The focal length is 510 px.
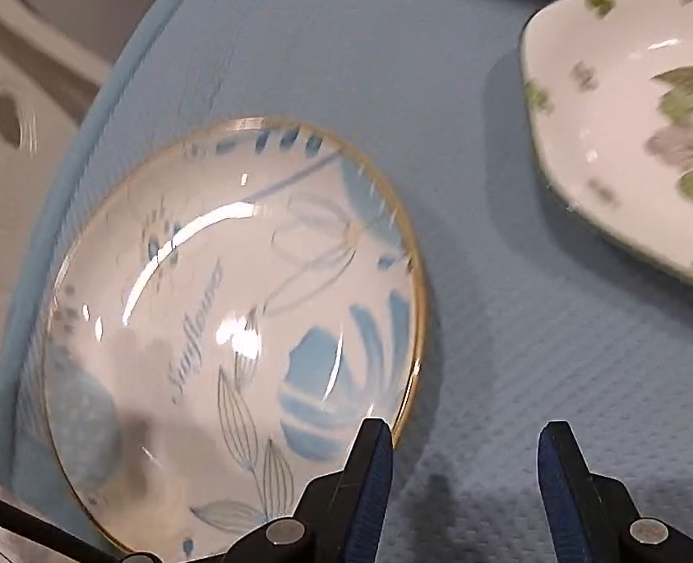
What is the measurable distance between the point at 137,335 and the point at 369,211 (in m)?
0.124

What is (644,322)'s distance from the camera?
0.560 feet

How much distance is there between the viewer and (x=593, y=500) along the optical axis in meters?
0.074

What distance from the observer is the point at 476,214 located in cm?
20.9

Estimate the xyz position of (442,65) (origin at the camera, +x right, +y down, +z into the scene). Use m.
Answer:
(0.046, -0.113, 0.244)

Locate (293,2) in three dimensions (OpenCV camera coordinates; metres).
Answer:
(-0.044, -0.185, 0.302)

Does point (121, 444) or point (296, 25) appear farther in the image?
point (296, 25)

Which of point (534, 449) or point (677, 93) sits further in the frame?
point (677, 93)

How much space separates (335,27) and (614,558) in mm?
297

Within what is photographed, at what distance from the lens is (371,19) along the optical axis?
27.3 cm

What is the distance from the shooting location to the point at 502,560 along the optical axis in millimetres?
157

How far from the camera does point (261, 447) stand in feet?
0.645

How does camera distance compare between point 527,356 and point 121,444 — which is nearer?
point 527,356

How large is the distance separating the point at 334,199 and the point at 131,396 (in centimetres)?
12.9

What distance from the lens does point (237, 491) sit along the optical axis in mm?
192

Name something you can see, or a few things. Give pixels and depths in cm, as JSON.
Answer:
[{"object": "round blue-flowered plate", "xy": [240, 316], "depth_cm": 21.7}, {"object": "blue mat", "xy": [495, 349], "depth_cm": 18.7}]

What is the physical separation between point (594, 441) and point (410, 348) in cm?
7.7

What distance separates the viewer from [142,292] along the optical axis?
0.754 ft
